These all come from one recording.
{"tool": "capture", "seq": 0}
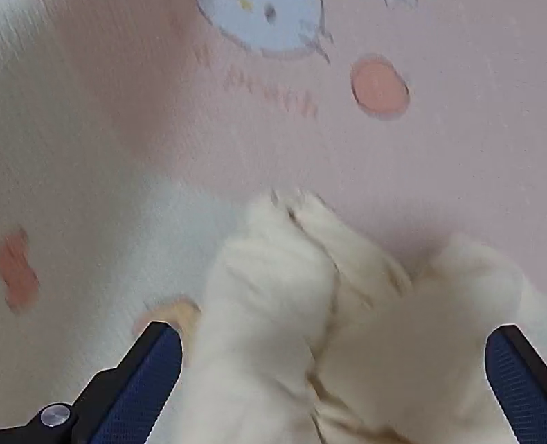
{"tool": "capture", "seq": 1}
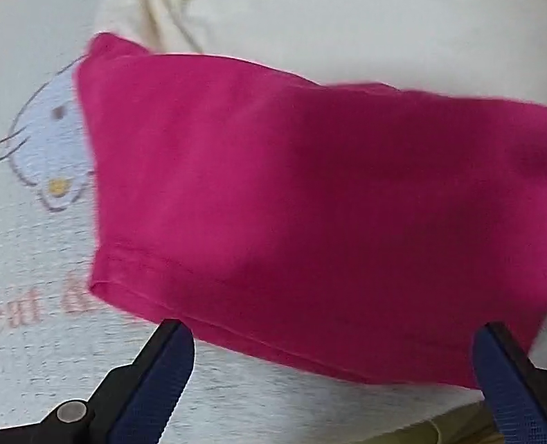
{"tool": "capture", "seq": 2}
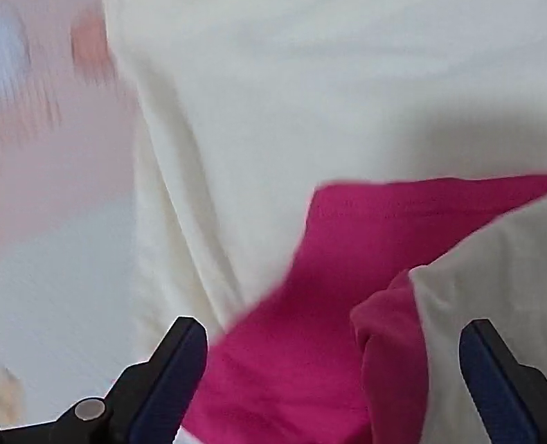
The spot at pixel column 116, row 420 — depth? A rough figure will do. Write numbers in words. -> three inches
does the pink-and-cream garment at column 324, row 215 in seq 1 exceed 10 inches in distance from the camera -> no
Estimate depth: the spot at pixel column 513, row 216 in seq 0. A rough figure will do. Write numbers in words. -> fifteen inches
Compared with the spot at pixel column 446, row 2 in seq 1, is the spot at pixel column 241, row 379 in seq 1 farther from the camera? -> no
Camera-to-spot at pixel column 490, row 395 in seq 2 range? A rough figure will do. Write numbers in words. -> three inches
